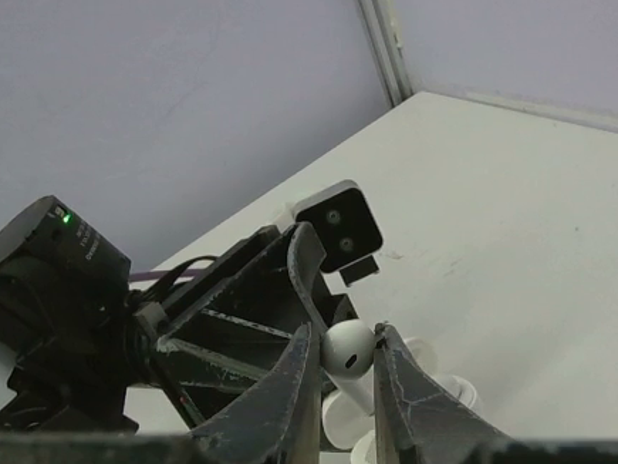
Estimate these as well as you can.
Is the white earbud near (350, 339) further away from the camera than the spot at pixel (361, 137)? Write 1 for yes and 0 for no.
0
How much farther from the viewer is the spot at pixel (142, 57) than the spot at pixel (335, 318)? Tell me briefly.
About 42.1 cm further away.
Range to the spot at pixel (468, 276)? Tell me briefly.
Approximately 48.9 cm.
Say the depth of the spot at pixel (357, 272). Tell me briefly.
Its depth is about 32.5 cm.
How far does the spot at pixel (49, 140) lie from the point of view of this shot? Tell me briefly.
67.1 cm, roughly.
What's the distance between the spot at pixel (175, 201) and the spot at pixel (335, 318)? Tell me briefly.
The distance is about 54.1 cm.
Camera distance of the spot at pixel (175, 201)? Tell me briefly.
Roughly 76.7 cm from the viewpoint.
